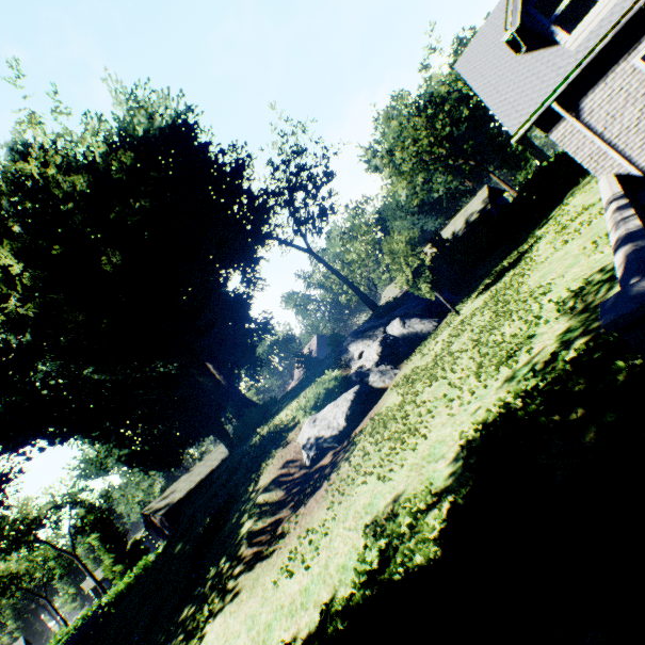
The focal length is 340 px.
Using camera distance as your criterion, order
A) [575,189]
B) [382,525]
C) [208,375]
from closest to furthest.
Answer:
[382,525] < [575,189] < [208,375]

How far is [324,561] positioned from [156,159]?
2803 centimetres

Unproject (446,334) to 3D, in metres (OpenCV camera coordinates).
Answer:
(5.22, 0.50, 14.53)

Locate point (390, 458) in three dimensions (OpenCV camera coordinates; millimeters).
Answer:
(1417, 2839, 7128)

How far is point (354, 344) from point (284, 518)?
10636 millimetres

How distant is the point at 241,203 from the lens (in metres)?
28.9

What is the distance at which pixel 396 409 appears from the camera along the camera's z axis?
9.98 meters

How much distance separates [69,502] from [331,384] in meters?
55.9

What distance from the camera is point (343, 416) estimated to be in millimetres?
13134

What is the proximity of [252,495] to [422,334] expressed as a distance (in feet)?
37.3

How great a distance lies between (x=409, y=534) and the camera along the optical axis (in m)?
4.25

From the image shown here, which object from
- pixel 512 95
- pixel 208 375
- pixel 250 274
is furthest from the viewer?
pixel 250 274

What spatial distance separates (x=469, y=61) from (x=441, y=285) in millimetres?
9019

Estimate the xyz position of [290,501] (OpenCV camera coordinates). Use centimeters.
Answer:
(-100, 558, 1061)

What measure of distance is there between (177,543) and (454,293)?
80.6 ft

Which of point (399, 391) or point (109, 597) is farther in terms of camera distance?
point (109, 597)

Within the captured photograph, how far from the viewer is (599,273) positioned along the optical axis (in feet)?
21.6

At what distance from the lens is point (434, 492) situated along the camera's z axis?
457 cm

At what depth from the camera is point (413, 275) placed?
620 inches

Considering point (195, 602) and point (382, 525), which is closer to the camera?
point (382, 525)

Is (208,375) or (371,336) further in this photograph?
(208,375)

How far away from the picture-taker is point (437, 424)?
6.69 metres

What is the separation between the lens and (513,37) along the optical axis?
960 centimetres
